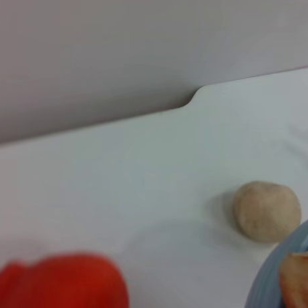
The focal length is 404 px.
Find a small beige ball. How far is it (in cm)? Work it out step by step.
Position in the image: (266, 210)
Endpoints: (266, 182), (266, 243)
Size in pixels = 243 − 182 = 61 px
Physical size ≈ 5.3 cm
Depth = focal length × physical size / size in pixels = 404 × 5.3 / 61 = 35.1 cm
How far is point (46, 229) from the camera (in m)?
0.30
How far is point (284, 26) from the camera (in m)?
0.46
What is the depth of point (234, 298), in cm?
32.2
